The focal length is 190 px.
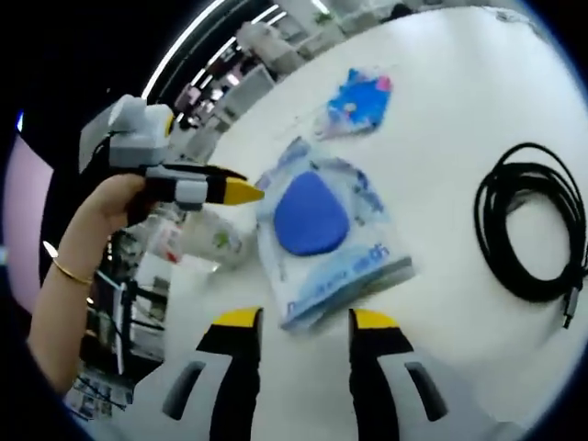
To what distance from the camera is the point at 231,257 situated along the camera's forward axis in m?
0.23

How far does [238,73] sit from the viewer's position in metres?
2.25

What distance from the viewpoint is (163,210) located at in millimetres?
2420

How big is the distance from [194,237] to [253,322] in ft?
0.47

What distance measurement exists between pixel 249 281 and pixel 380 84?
13.10 inches

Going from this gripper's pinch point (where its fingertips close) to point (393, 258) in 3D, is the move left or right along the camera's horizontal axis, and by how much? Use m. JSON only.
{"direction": "right", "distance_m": 0.045}

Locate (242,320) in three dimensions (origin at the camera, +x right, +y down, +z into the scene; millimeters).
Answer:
(-33, 52, 92)

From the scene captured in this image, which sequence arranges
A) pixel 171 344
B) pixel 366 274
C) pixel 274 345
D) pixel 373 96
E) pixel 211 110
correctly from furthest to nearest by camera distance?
pixel 211 110
pixel 171 344
pixel 373 96
pixel 274 345
pixel 366 274

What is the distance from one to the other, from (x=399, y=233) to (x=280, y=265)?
111 mm

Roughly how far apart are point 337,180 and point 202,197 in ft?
0.46

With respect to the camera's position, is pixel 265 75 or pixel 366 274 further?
pixel 265 75

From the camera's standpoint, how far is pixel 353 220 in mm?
156

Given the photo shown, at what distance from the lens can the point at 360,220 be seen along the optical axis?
0.493 feet

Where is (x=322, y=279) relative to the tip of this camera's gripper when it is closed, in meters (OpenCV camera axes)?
(0.004, -0.013, 0.015)

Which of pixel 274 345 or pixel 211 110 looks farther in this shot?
pixel 211 110

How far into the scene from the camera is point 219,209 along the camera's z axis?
39.7cm

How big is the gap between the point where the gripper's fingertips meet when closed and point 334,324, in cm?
2.7

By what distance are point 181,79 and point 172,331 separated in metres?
5.50

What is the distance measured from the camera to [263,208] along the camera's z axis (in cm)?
24.1

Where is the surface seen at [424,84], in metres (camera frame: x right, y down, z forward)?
(0.166, -0.190, 0.175)

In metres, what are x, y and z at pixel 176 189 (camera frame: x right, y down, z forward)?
(-0.126, -0.034, 0.163)

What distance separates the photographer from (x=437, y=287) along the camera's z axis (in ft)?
0.33

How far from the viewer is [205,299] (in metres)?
0.28

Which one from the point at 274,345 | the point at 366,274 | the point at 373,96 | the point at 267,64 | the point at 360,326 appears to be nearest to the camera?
the point at 360,326

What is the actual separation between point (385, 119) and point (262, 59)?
2.48 meters

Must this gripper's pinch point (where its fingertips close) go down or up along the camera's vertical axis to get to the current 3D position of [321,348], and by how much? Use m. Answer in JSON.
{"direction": "down", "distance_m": 0.043}

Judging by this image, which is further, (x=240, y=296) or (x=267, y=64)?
(x=267, y=64)
